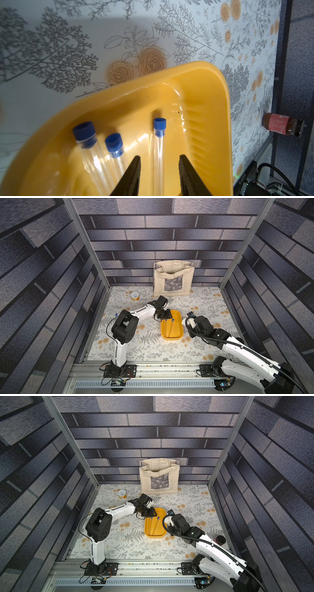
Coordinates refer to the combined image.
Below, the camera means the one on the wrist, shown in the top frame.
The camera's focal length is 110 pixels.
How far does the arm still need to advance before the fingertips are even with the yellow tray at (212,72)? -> Approx. 3.3 centimetres.
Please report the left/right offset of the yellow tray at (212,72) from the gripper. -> Maybe 4.7 centimetres right.
